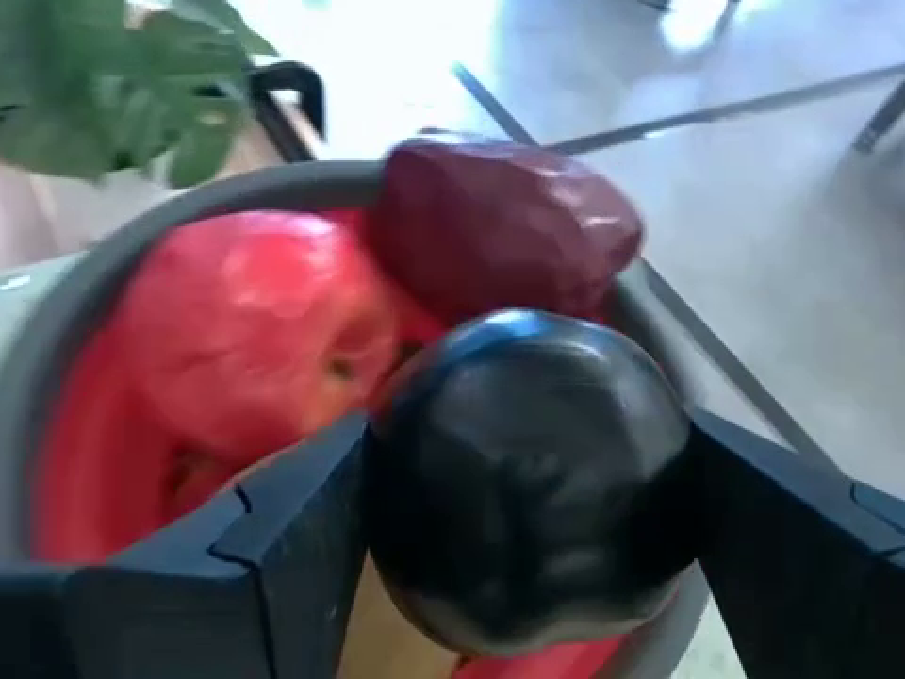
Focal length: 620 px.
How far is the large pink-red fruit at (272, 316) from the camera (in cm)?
16.6
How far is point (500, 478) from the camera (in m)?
0.084
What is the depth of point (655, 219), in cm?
200.8
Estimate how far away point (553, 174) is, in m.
0.174
